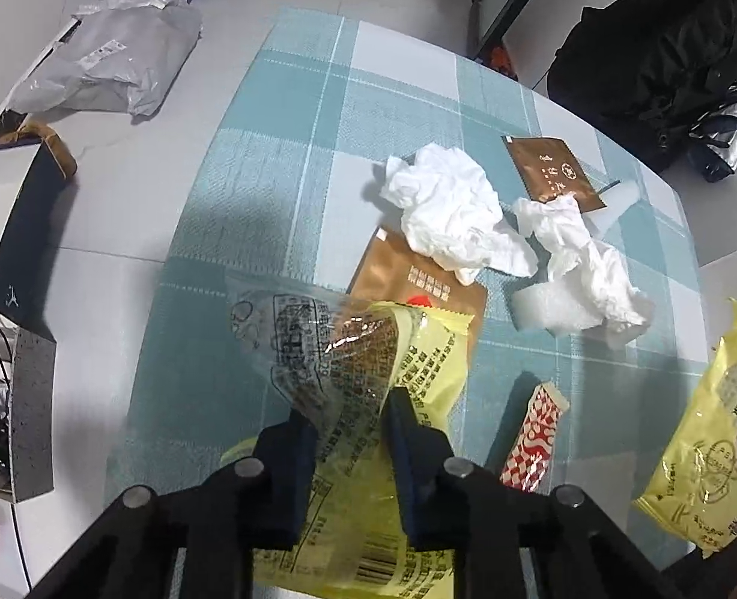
Please tell me the depth of the larger brown packet at column 411, row 283 as seen from the camera.
Answer: 15.4 cm.
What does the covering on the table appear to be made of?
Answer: The table covering appears to be made of woven fabric.
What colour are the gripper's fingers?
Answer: The gripper's fingers are black.
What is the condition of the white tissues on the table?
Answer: The white tissues are crumpled.
